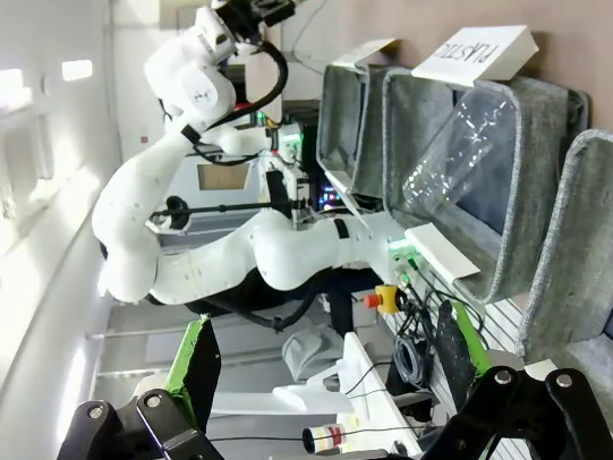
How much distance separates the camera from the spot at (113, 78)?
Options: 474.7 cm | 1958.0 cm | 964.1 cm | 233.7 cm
474.7 cm
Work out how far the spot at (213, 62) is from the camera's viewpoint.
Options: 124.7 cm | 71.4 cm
71.4 cm
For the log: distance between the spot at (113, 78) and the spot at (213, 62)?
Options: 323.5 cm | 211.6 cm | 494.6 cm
494.6 cm
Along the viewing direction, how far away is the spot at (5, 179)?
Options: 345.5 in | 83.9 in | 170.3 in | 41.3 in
83.9 in
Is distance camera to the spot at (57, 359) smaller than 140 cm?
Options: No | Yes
No
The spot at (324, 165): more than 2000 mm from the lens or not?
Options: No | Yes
No
